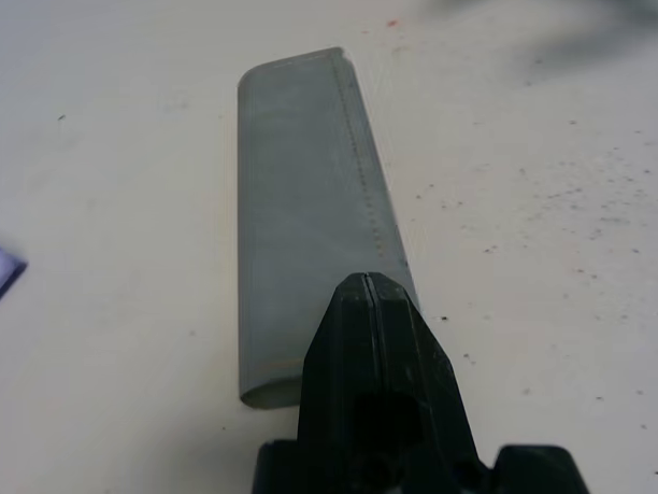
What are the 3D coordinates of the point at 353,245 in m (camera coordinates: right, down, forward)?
(0.008, 0.000, 0.129)

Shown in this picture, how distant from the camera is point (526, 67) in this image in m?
0.21

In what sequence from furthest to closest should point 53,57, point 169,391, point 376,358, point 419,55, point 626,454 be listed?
1. point 53,57
2. point 419,55
3. point 169,391
4. point 626,454
5. point 376,358

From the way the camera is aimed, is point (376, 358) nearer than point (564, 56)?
Yes

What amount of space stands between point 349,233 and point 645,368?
9.7 centimetres

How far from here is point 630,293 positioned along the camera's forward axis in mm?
137

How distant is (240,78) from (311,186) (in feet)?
0.45

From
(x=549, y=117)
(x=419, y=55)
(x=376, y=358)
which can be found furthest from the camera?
(x=419, y=55)

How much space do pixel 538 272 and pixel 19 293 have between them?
0.22 m

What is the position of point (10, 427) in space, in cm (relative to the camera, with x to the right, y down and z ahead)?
(-11.7, 6.6, 15.2)

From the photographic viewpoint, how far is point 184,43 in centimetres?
28.0

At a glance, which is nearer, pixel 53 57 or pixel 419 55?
pixel 419 55

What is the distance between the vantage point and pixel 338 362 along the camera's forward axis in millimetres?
82

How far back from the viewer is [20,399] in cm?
15.7

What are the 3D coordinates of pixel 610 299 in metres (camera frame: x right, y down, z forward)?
(0.093, 0.017, 0.137)

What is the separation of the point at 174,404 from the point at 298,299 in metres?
0.06

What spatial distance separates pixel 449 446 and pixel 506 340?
0.260 ft

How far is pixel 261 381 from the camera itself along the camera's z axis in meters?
0.12

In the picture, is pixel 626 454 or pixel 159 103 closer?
pixel 626 454

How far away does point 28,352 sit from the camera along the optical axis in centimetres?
16.8

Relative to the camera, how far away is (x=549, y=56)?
0.682ft

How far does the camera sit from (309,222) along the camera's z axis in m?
0.14

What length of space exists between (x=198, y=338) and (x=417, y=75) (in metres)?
0.17
